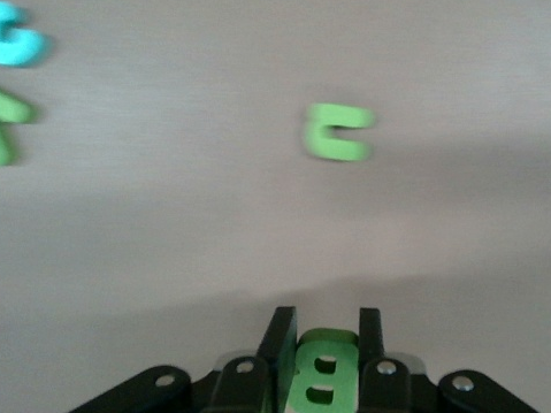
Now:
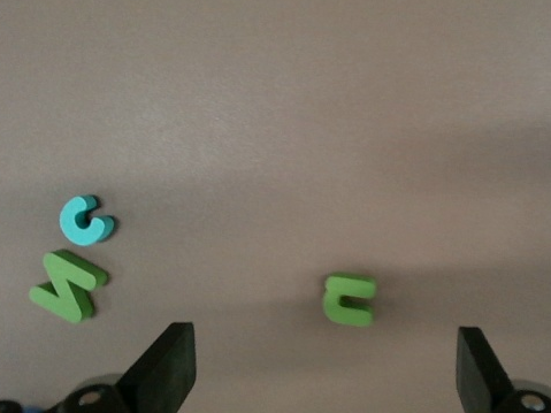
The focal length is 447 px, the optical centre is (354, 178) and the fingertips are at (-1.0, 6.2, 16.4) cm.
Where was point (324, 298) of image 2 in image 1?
[308, 130]
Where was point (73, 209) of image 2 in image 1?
out of view
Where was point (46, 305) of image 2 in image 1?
out of view
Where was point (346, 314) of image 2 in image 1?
[334, 146]
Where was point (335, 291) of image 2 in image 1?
[322, 122]
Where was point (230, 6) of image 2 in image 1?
out of view
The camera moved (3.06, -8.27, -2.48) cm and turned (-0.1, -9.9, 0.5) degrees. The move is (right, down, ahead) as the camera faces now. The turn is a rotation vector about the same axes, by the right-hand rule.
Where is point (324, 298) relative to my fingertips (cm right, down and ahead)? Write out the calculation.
Match in image 1: (308, 130)
Lens distortion: small
With the camera's turn undone = (308, 130) rotated by (0.1, 9.9, -0.5) degrees = (385, 129)
Parallax in y = 129 - 298 = -169 px
Pixels from centre = 129 - 178 = -49 px
Depth = (focal length * move down - pixels from centre * move ahead) / parallax = (447 * (-8.27) - (-49) * (-2.48)) / (-169) = (-3696.69 - 121.52) / (-169) = -3818.21 / (-169) = 22.6 cm
Right of the camera = (x - centre x) * depth / focal length = (324 - 354) * 22.6 / 447 = -1.5 cm
Down from the camera = (y - centre y) * depth / focal length = (298 - 178) * 22.6 / 447 = 6.1 cm
From the fingertips = (right, down, depth) - fingertips = (-1.5, 6.1, 22.6) - (-1.0, 6.2, 16.4) = (-0.5, -0.1, 6.2) cm
Between the fingers? no
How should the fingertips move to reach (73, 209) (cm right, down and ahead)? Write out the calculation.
Match in image 1: out of view, so can't triangulate
Depth ~ 23.1 cm
Right of the camera ~ -14.7 cm
Down from the camera ~ 1.6 cm
From the fingertips = (right, down, depth) - fingertips = (-14.7, 1.6, 23.1) - (-1.0, 6.2, 16.4) = (-13.7, -4.6, 6.7) cm
Between the fingers? no
